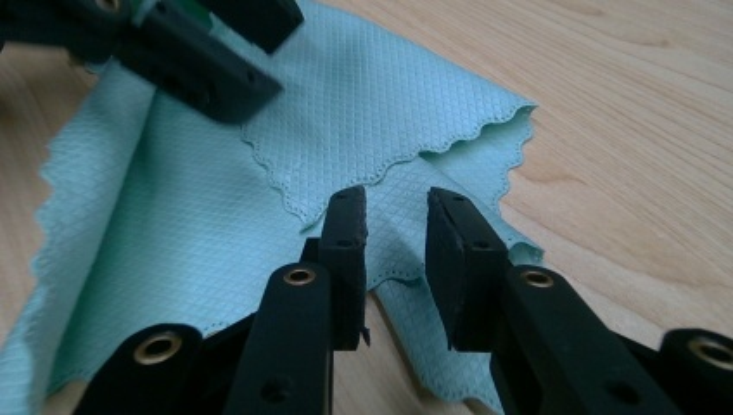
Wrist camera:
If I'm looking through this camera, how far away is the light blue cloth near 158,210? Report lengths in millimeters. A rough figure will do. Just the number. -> 134
